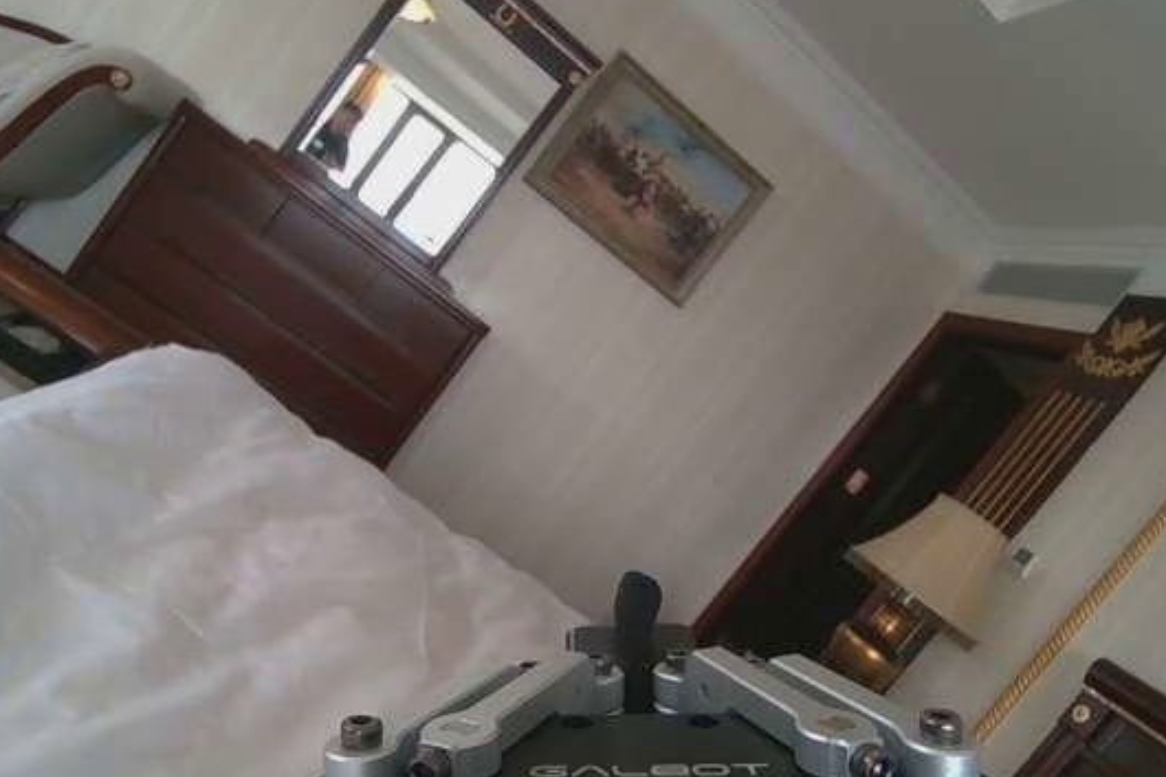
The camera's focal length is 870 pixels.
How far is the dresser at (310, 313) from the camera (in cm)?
268.8
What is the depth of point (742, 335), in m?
3.616
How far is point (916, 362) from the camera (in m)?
3.648
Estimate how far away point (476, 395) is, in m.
3.466
